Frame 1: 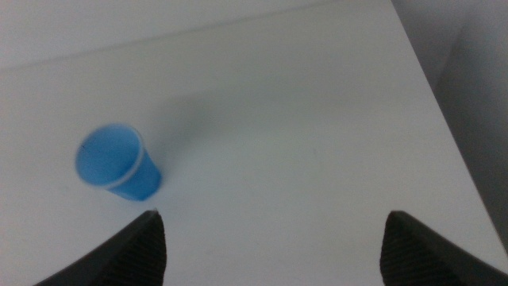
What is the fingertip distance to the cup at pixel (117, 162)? around 33.8 cm
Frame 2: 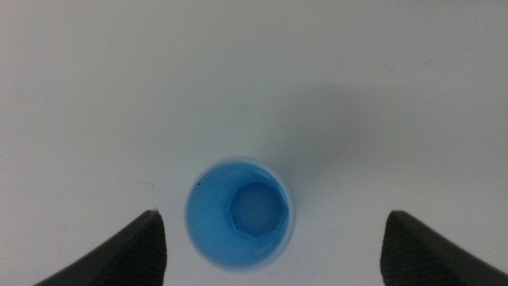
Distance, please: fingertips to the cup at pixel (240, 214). around 18.6 cm
